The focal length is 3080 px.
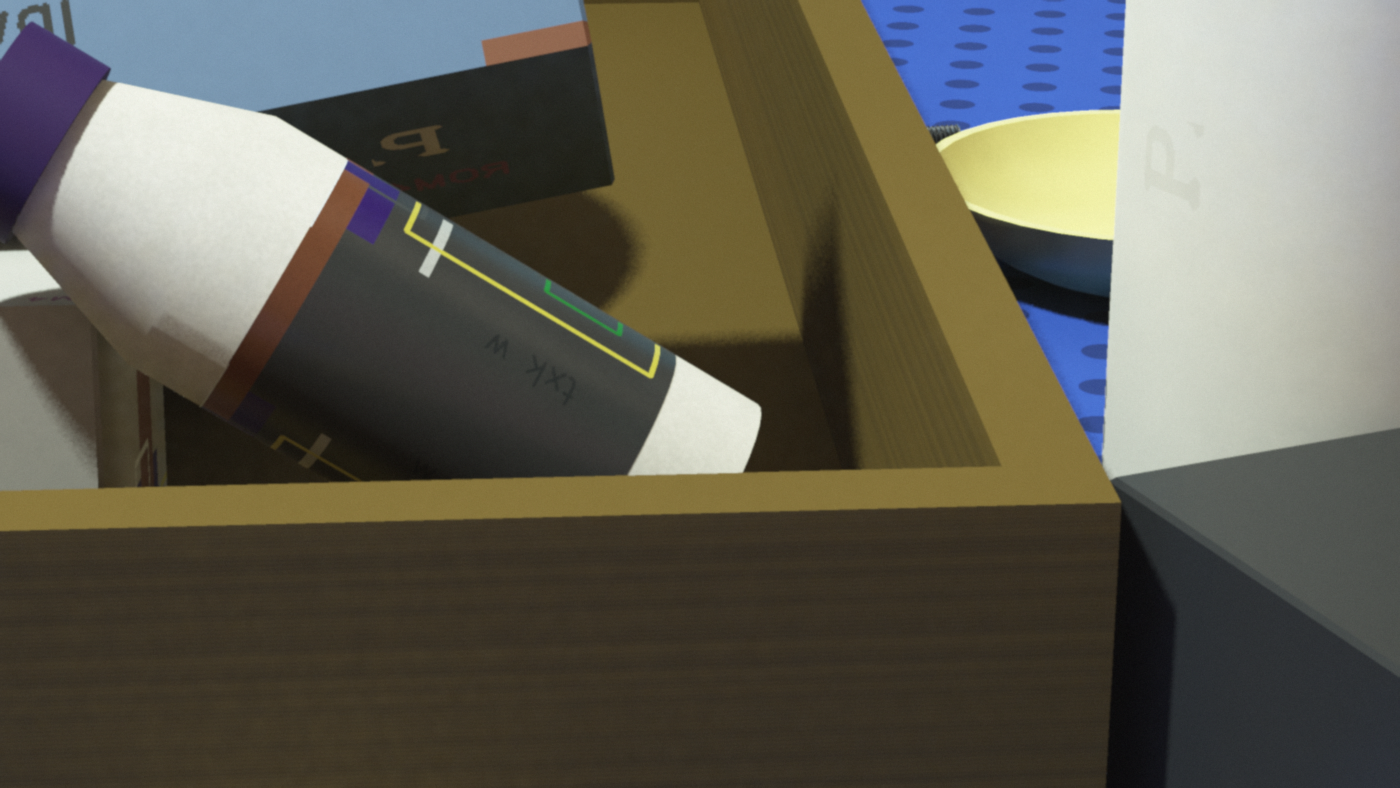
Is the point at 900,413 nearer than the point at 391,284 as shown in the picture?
No

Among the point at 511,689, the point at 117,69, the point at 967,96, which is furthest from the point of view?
the point at 967,96

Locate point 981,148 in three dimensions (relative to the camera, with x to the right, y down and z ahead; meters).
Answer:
(0.070, -0.061, 0.762)

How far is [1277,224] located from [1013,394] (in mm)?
47

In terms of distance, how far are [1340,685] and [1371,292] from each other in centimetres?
8.8

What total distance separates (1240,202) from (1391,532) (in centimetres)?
6.6

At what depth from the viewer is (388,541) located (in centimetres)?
40.2

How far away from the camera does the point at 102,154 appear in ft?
1.432

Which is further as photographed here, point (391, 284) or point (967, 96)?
point (967, 96)

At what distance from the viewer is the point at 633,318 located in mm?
694

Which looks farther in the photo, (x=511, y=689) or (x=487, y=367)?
(x=487, y=367)

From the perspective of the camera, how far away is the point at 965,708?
417 millimetres

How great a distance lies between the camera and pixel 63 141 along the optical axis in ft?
1.434

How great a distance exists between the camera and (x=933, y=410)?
19.02 inches

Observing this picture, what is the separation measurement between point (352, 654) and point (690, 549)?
0.154 feet

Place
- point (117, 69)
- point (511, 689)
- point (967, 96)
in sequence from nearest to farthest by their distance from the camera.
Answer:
point (511, 689) → point (117, 69) → point (967, 96)

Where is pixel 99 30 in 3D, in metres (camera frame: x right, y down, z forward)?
(-0.100, -0.061, 0.513)

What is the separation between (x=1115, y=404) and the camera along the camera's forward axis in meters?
0.492

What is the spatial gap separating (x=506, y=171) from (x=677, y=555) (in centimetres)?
16.6

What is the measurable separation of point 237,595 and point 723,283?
0.325 metres

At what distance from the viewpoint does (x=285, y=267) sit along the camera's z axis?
43.5cm

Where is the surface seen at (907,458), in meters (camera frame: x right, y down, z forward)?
(0.035, 0.011, 0.514)

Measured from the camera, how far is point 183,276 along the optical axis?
1.422 feet
